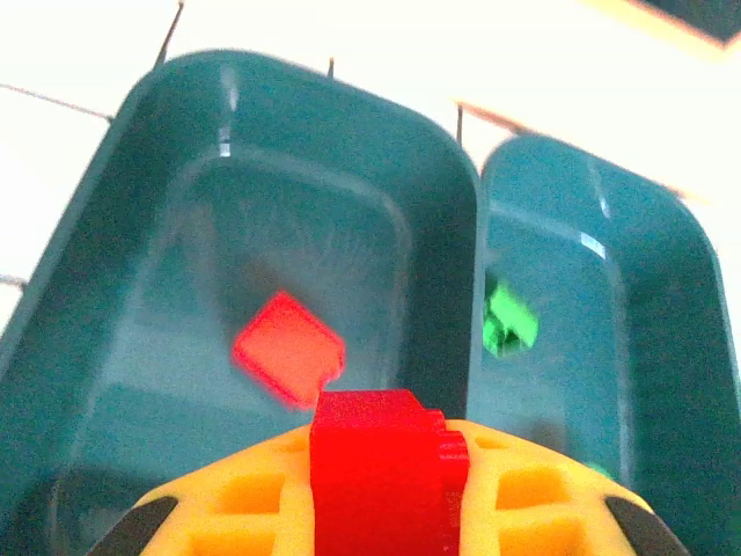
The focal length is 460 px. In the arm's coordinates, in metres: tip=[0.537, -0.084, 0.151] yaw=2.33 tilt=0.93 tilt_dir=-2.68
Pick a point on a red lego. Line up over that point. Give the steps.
Red lego: pixel (389, 468)
Spot straight below the gripper: (375, 447)
Error right in the picture ≈ -0.012 m (measured parallel to the ground, though from here the point appears right of the landing spot)
Error up in the picture ≈ -0.004 m
Picture right, in the arm's axes = (cos(yaw), sin(yaw)) = (cos(2.33), sin(2.33)) = (-0.688, 0.725)
Picture up, in the arm's axes = (-sin(yaw), cos(yaw)) = (-0.725, -0.688)
Move = error right × picture right + error up × picture up = -0.012 × (-0.688, 0.725) + (-0.004) × (-0.725, -0.688) = (0.011, -0.006) m
New position = tip + move = (0.537, -0.084) + (0.011, -0.006) = (0.548, -0.090) m
Distance to move = √(0.011² + (-0.006)²) = 0.013 m
Lined up before the move (within 0.02 m)? 0.013 < 0.02, so yes
